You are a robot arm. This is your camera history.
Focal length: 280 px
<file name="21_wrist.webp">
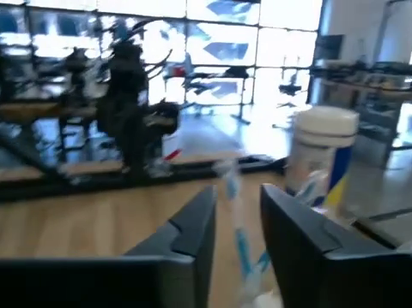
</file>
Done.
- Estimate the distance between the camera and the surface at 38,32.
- around 335 centimetres
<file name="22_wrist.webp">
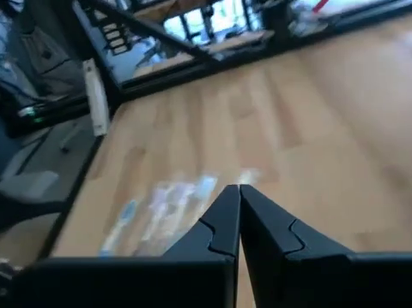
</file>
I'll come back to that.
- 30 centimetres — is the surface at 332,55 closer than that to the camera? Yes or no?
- no
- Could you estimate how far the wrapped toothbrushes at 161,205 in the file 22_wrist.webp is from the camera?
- around 33 centimetres
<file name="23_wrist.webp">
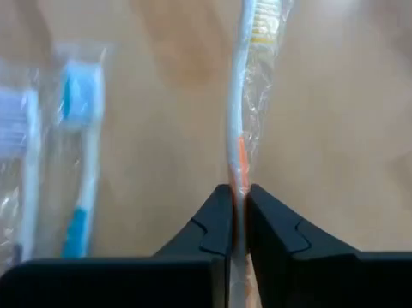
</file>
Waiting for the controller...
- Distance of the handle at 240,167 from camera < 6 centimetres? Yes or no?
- no
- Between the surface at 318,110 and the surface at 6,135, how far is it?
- around 15 centimetres
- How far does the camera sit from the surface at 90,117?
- around 13 centimetres
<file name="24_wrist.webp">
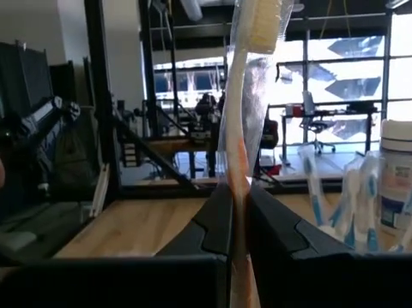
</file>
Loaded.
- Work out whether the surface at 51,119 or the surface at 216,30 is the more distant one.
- the surface at 216,30
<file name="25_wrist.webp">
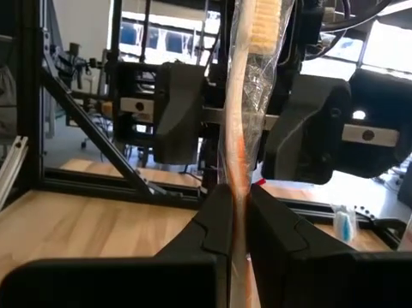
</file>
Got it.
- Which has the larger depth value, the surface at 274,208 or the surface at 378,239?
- the surface at 378,239
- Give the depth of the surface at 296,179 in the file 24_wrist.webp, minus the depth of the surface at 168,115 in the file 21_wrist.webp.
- 34 centimetres
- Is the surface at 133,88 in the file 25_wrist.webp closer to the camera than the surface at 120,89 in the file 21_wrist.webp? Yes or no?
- yes
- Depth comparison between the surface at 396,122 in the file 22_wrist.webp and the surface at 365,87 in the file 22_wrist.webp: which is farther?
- the surface at 365,87 in the file 22_wrist.webp
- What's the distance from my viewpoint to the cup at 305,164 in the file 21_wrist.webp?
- around 47 centimetres
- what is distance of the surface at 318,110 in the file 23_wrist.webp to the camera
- around 15 centimetres
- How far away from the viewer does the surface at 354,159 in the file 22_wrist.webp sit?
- around 29 centimetres
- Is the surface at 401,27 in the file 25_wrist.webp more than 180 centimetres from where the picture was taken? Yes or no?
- yes
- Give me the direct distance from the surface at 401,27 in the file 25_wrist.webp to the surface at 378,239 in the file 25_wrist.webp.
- around 469 centimetres
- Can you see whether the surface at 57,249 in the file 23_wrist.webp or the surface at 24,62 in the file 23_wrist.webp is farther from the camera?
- the surface at 24,62 in the file 23_wrist.webp
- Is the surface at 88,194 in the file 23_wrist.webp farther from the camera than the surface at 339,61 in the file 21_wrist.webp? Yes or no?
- no
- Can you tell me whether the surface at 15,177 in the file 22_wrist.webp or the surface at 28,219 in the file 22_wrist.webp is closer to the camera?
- the surface at 28,219 in the file 22_wrist.webp
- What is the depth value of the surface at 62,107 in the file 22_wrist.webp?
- around 64 centimetres
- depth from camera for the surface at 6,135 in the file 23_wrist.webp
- around 13 centimetres
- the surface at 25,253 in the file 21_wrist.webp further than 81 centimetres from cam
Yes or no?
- no
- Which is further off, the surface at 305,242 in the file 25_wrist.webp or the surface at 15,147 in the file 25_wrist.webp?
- the surface at 15,147 in the file 25_wrist.webp
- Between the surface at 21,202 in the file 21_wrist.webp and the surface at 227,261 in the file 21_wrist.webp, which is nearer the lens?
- the surface at 227,261 in the file 21_wrist.webp
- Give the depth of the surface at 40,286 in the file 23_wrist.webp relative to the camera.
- around 4 centimetres
